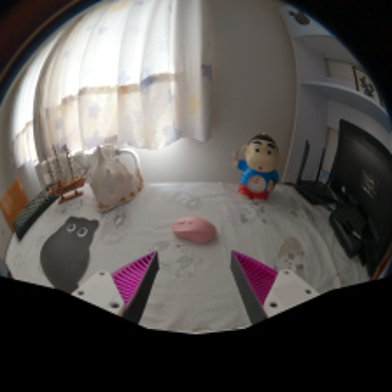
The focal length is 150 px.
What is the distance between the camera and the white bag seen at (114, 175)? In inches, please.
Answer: around 16.5 inches
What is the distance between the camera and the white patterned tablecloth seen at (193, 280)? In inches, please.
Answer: around 10.9 inches
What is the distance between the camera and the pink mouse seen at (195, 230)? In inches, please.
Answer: around 14.1 inches
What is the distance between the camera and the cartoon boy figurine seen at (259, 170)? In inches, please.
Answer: around 17.3 inches
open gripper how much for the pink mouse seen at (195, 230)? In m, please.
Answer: around 0.061 meters
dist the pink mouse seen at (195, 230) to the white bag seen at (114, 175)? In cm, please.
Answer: around 29.2 centimeters
